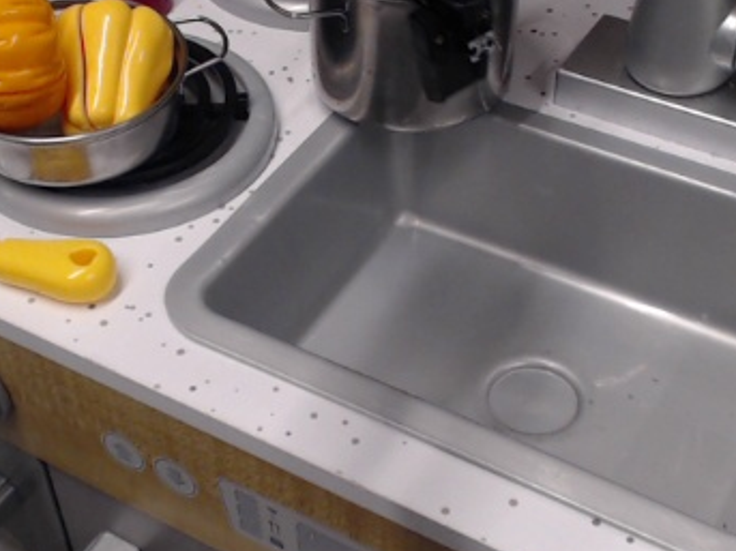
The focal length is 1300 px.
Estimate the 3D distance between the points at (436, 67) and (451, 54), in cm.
0.8
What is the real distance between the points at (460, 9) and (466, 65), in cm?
5.6
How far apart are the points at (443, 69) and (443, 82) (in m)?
0.009
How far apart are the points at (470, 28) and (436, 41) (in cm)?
1.5
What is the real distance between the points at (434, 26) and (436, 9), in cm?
0.8
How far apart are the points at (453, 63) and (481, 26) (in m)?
0.034
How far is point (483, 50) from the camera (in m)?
0.477
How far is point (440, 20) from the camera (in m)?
0.472
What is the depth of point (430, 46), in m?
0.479
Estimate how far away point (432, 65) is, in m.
0.488
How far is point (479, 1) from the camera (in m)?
0.455
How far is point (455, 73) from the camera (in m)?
0.511
